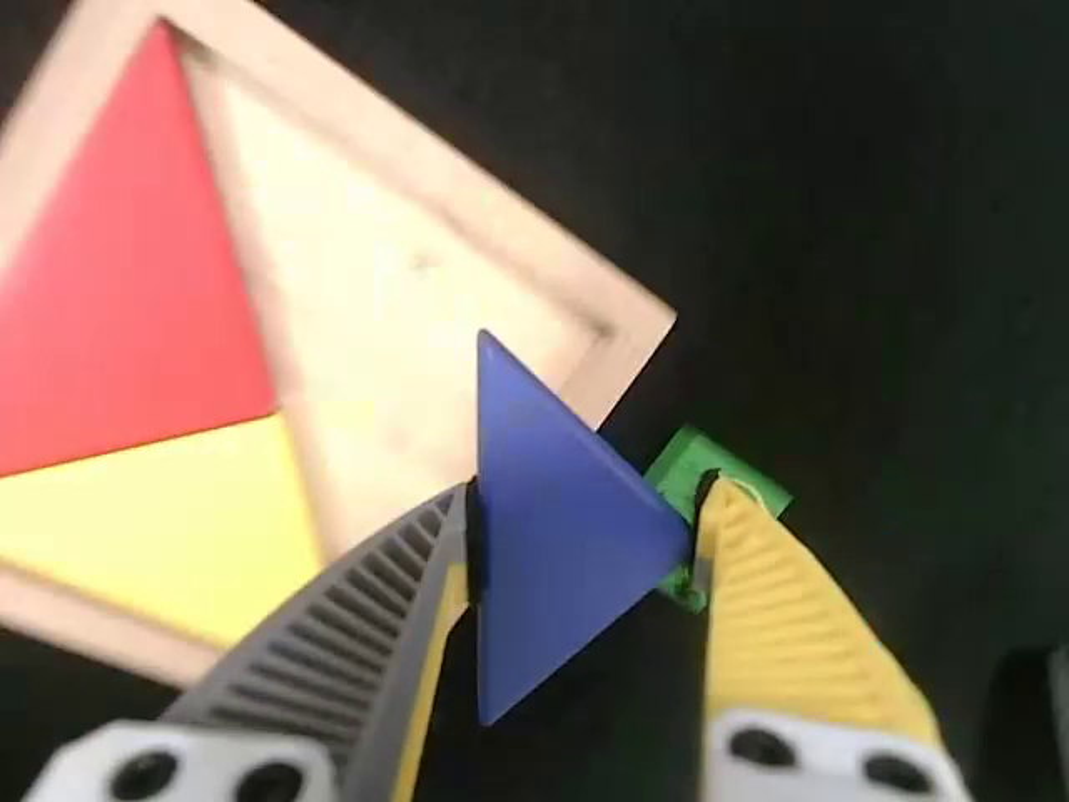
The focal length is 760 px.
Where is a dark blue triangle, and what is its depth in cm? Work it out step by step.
Position in the image: (560, 535)
Edges: (481, 527), (687, 527)
Size in the image = 687 - 481 = 206 px
Real size ≈ 3.3 cm
Distance = focal length · real size / size in the image = 760 · 3.3 / 206 = 12.2 cm
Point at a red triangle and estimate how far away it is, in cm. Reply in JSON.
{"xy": [117, 284], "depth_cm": 13.5}
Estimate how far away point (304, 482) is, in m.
0.161
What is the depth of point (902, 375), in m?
0.198
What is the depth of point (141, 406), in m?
0.142
